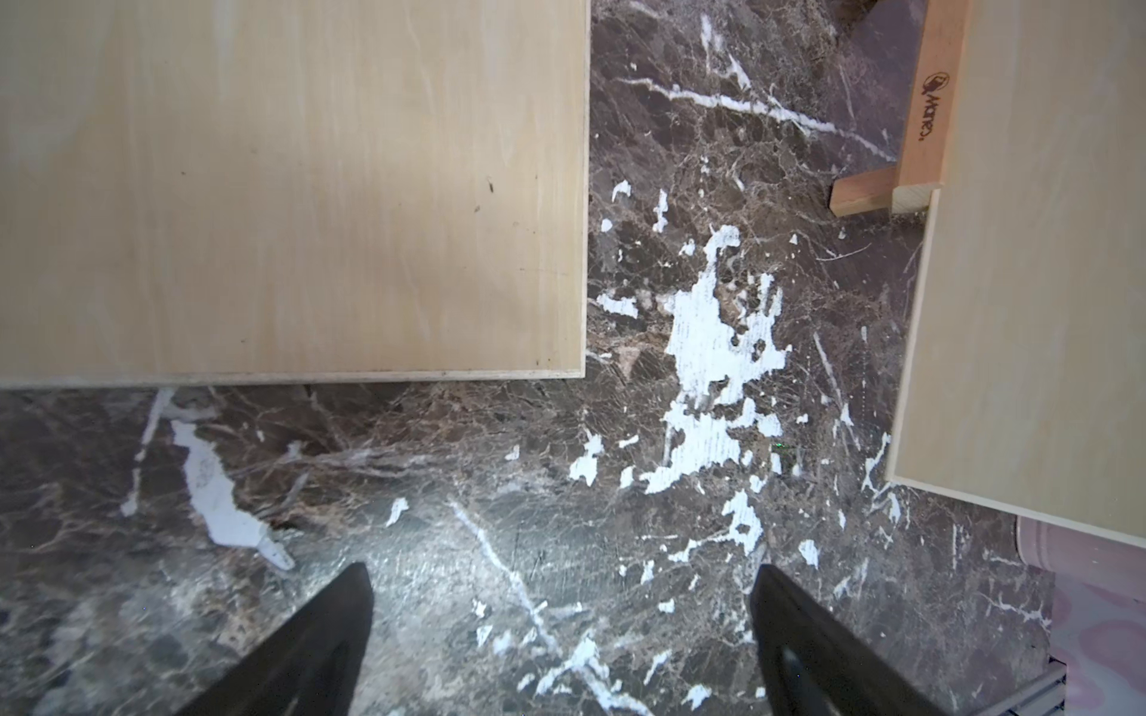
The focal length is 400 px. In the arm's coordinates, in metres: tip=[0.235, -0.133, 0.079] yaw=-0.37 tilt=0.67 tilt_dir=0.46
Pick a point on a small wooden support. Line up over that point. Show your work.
Small wooden support: at (897, 187)
Spot straight below the gripper: (474, 493)
Offset right in the picture: about 0.220 m
Offset up in the picture: about 0.137 m
Picture right, in the arm's axes = (cos(yaw), sin(yaw)) = (cos(-0.37), sin(-0.37)) = (0.932, -0.362)
Picture up, in the arm's axes = (-sin(yaw), cos(yaw)) = (0.362, 0.932)
Move = offset right * picture right + offset up * picture up = 0.220 * (0.932, -0.362) + 0.137 * (0.362, 0.932) = (0.255, 0.048) m
Goal = tip + move = (0.235, -0.133) + (0.255, 0.048) = (0.490, -0.085) m
Length of the move = sqrt(0.255^2 + 0.048^2) = 0.259 m
Lined up to begin with (within 0.02 m)? 0.259 >= 0.02, so no
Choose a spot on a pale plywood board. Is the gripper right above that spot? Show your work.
Pale plywood board: at (252, 165)
Spot straight below the gripper: (474, 493)
Offset right in the picture: about -0.069 m
Offset up in the picture: about 0.104 m
Picture right, in the arm's axes = (cos(yaw), sin(yaw)) = (cos(-0.37), sin(-0.37)) = (0.932, -0.362)
Picture up, in the arm's axes = (-sin(yaw), cos(yaw)) = (0.362, 0.932)
Move = offset right * picture right + offset up * picture up = -0.069 * (0.932, -0.362) + 0.104 * (0.362, 0.932) = (-0.027, 0.122) m
Goal = tip + move = (0.235, -0.133) + (-0.027, 0.122) = (0.208, -0.011) m
Length of the move = sqrt((-0.027)^2 + 0.122^2) = 0.125 m
Lined up (within 0.02 m)? 0.125 >= 0.02, so no
